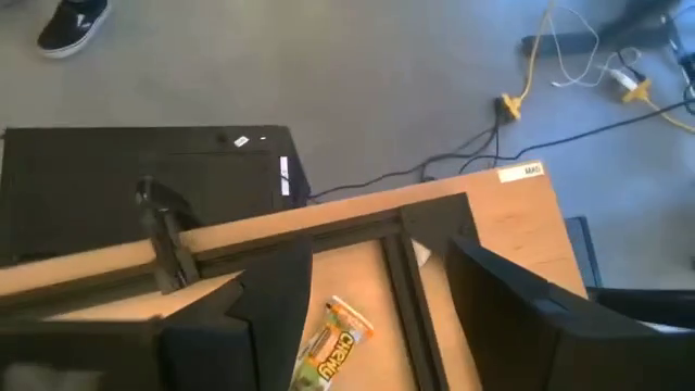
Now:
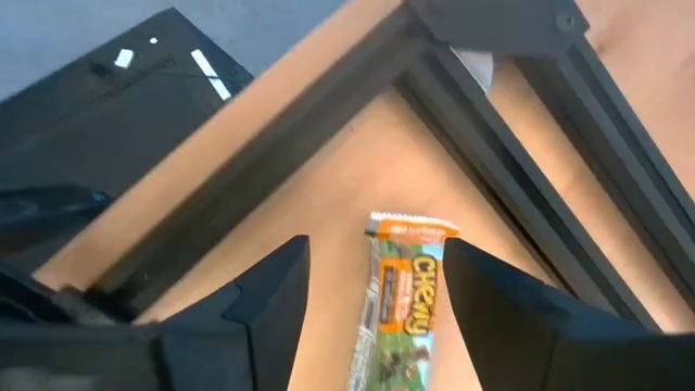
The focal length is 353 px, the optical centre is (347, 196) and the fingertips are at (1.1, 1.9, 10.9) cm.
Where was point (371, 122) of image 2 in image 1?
[357, 252]
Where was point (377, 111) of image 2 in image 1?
[363, 248]
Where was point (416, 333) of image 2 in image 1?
[322, 376]
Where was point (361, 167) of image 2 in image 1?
[341, 272]
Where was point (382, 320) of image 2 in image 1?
[310, 354]
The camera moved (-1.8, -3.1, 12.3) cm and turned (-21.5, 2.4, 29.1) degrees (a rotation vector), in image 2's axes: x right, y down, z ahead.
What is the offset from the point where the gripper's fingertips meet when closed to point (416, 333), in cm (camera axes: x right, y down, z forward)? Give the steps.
Same point in image 1: (322, 376)
Lens distortion: small
With the camera's turn undone = (322, 376) rotated by (21.5, -2.4, -29.1) degrees = (361, 229)
Shift in y = 229 - 333 = -104 px
Pixels from centre = 229 - 196 = 33 px
Depth = (focal length * move down - pixels from centre * move ahead) / shift = (353 * (-3.1) - 33 * 12.3) / (-104) = (-1094.3 - 405.9) / (-104) = -1500.2 / (-104) = 14.4 cm
Right of the camera = (x - centre x) * depth / focal length = (416 - 347) * 14.4 / 353 = 2.8 cm
Down from the camera = (y - centre y) * depth / focal length = (333 - 196) * 14.4 / 353 = 5.6 cm
Offset = (right, down, depth) - fingertips = (2.8, 5.6, 14.4) - (1.1, 1.9, 10.9) = (1.7, 3.7, 3.5) cm
Is that point where the fingertips would close? no
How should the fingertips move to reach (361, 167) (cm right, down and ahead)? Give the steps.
Same point in image 1: (341, 272)
Lens distortion: small
With the camera's turn undone = (341, 272) rotated by (21.5, -2.4, -29.1) degrees = (331, 141)
Shift in x = 331 - 361 = -30 px
Pixels from centre = 331 - 347 = -16 px
Depth = (focal length * move right - pixels from centre * move ahead) / shift = (353 * (-1.8) - (-16) * 12.3) / (-30) = (-635.4 - (-196.8)) / (-30) = -438.6 / (-30) = 14.6 cm
Right of the camera = (x - centre x) * depth / focal length = (361 - 347) * 14.6 / 353 = 0.6 cm
Down from the camera = (y - centre y) * depth / focal length = (167 - 196) * 14.6 / 353 = -1.2 cm
Offset = (right, down, depth) - fingertips = (0.6, -1.2, 14.6) - (1.1, 1.9, 10.9) = (-0.5, -3.1, 3.7) cm
Is that point where the fingertips would close? no
